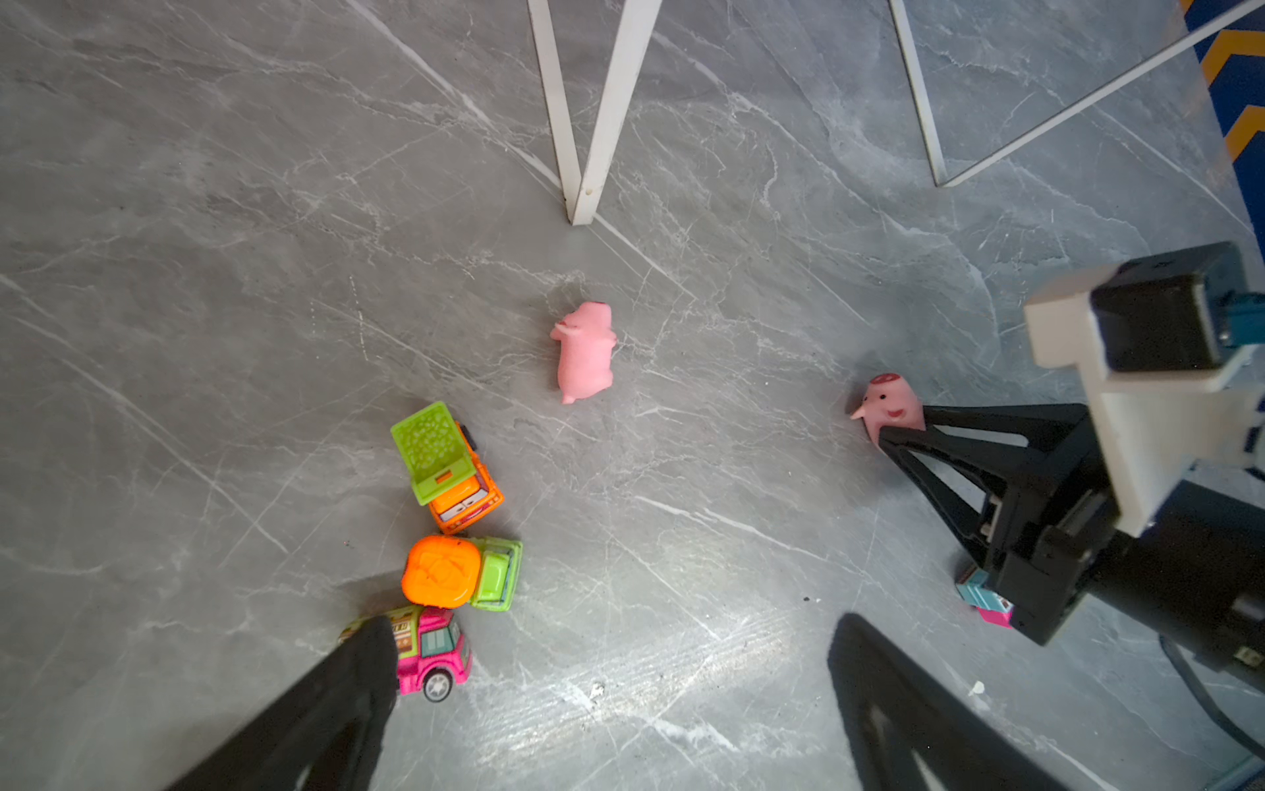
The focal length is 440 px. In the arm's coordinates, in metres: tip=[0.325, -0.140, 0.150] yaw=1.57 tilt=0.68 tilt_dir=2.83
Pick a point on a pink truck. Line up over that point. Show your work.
Pink truck: pixel (432, 644)
Spot straight below the gripper: (545, 544)
Offset right in the picture ≈ -0.049 m
Offset up in the picture ≈ -0.032 m
Picture right, in the arm's axes = (cos(yaw), sin(yaw)) = (cos(1.57), sin(1.57)) = (0.001, 1.000)
Picture up, in the arm's axes = (-sin(yaw), cos(yaw)) = (-1.000, 0.001)
Move = offset right · picture right + offset up · picture up = -0.049 · (0.001, 1.000) + (-0.032) · (-1.000, 0.001) = (0.032, -0.049) m
Target = tip + move = (0.325, -0.140) + (0.032, -0.049) = (0.357, -0.189) m
Length of the move = √(0.032² + (-0.049)²) = 0.059 m
Lined up to begin with (within 0.02 m)? 0.059 ≥ 0.02, so no
